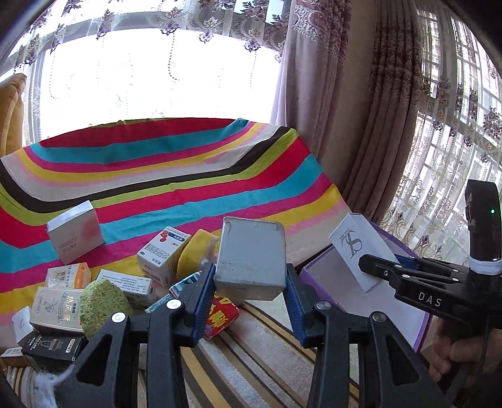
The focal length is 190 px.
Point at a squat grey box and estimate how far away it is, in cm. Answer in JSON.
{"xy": [251, 257], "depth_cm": 10.6}
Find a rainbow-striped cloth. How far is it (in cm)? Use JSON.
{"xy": [157, 176], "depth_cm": 47.7}
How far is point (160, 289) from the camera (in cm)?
21.2
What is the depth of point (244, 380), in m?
0.108
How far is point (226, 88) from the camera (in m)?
0.636
